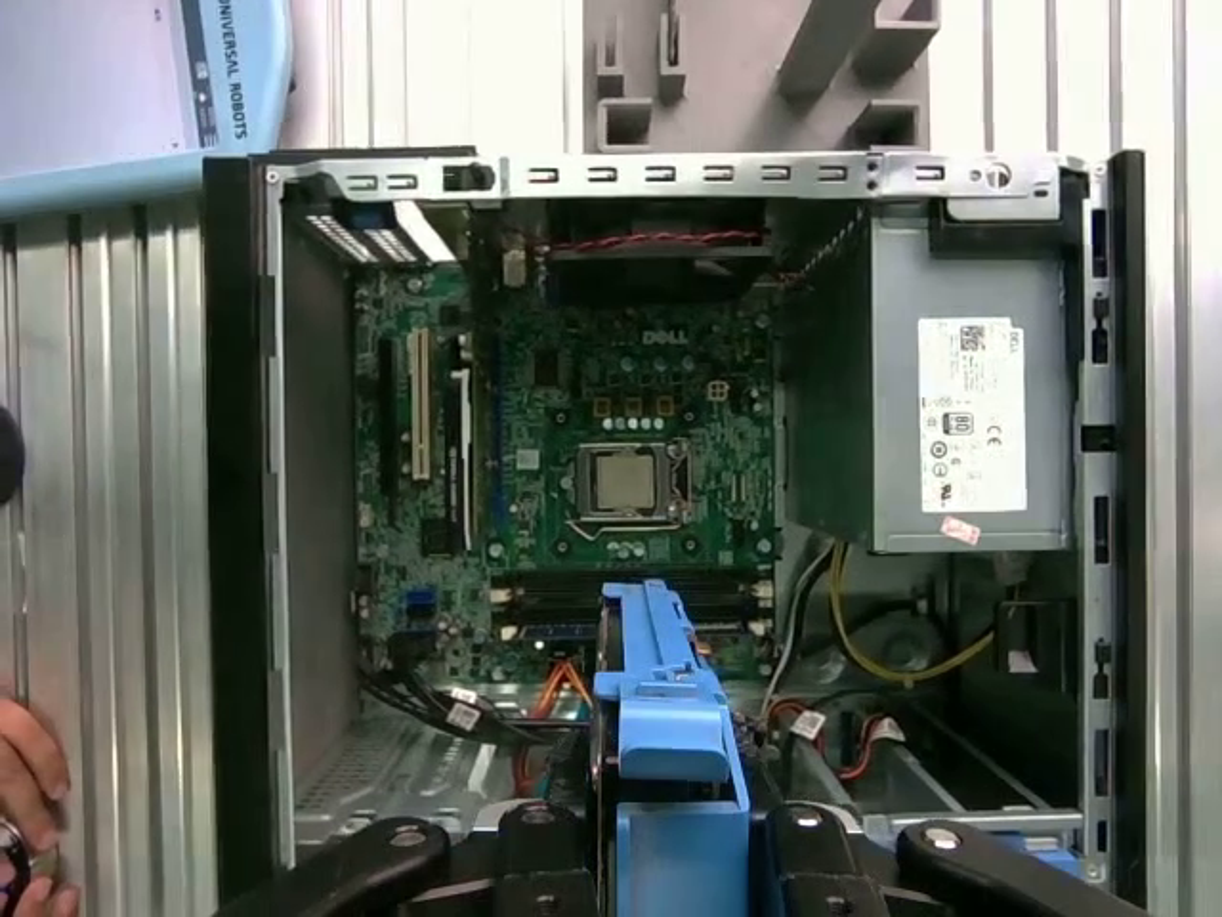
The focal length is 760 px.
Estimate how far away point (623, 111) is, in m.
0.414
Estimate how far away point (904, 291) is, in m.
0.300
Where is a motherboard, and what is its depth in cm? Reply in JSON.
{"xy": [554, 447], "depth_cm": 44.0}
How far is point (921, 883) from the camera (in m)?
0.103
